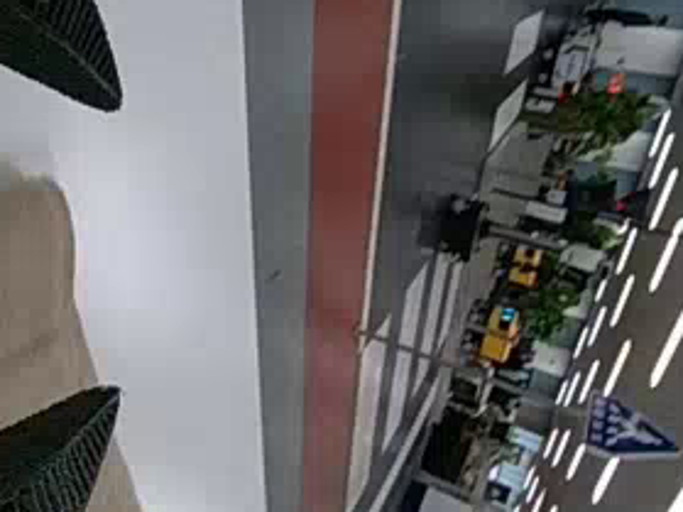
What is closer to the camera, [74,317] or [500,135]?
[74,317]

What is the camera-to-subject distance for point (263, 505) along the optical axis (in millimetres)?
806

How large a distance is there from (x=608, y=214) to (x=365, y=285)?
377.8 cm

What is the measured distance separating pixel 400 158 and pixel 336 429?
2.087 meters

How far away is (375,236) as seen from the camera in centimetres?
354.8

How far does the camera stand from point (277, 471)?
3.239 metres

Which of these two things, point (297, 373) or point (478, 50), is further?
point (478, 50)

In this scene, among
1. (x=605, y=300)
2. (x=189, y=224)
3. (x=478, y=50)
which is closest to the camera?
(x=189, y=224)

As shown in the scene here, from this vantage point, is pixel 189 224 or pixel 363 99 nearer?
pixel 189 224

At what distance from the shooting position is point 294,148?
7.631 ft

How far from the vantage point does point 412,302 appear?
5.017 meters

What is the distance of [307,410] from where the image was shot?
340.7cm

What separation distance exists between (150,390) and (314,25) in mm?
1996

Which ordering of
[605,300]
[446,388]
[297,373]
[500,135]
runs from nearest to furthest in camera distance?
[297,373] → [500,135] → [446,388] → [605,300]

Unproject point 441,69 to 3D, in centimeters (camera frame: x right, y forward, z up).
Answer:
(72.9, 384.9, 135.7)

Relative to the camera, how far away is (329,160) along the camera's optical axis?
104.47 inches

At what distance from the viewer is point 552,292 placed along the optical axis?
9783 mm

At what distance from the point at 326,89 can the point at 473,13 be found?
235.2cm

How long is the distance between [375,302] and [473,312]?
188.81 inches

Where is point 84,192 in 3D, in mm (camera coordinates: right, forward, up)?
(-178, 361, 44)

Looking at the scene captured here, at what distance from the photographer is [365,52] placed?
8.737 feet

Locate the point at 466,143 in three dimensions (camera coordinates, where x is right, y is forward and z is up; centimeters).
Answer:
(123.2, 524.9, 111.6)

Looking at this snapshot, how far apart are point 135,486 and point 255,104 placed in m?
1.674
